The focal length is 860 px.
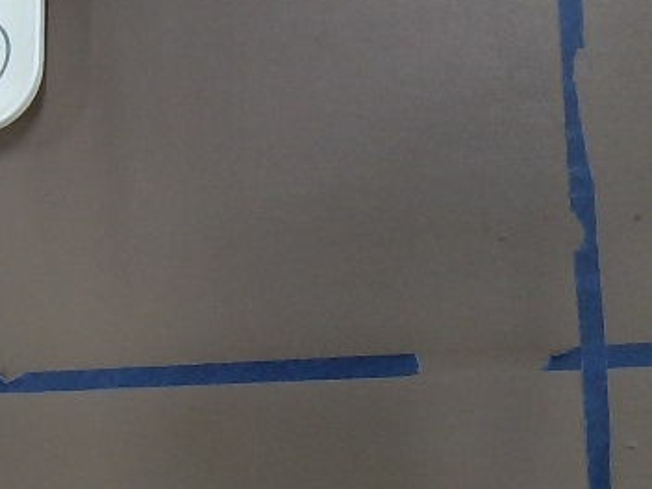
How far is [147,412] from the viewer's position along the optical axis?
387mm

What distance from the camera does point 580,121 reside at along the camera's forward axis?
383 mm

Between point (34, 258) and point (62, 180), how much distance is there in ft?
0.131

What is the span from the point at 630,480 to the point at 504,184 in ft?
0.443

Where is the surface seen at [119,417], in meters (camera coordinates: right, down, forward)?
(-0.096, 0.081, 0.388)

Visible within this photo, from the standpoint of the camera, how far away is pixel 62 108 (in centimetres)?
41.3

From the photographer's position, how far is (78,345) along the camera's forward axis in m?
0.395

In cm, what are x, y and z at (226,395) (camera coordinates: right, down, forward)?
(-4.5, 6.9, 38.4)

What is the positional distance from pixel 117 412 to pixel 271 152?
0.459ft

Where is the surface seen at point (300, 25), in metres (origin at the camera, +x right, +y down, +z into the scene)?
(-0.012, -0.101, 0.404)

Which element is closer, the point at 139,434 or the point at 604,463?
the point at 604,463

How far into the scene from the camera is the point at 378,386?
377 mm

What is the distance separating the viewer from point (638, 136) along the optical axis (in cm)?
37.9

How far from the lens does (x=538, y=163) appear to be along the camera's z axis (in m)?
0.382

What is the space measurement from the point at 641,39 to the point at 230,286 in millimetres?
207

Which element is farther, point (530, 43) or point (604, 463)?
point (530, 43)

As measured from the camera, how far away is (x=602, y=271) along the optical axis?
0.373 meters

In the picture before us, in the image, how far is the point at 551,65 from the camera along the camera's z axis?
38.8 cm

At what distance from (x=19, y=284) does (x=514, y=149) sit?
0.779 feet

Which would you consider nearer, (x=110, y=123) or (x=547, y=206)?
(x=547, y=206)

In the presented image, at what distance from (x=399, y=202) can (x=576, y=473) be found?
13.8 cm
